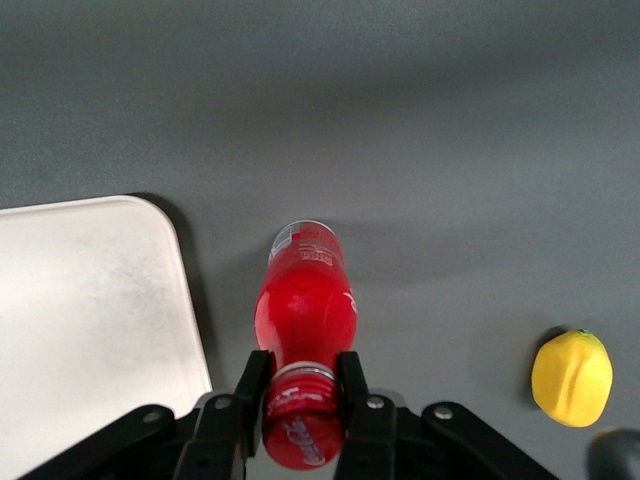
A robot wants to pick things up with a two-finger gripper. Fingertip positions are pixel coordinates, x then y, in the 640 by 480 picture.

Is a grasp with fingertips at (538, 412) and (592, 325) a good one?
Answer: Yes

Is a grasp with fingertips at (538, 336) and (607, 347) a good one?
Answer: Yes

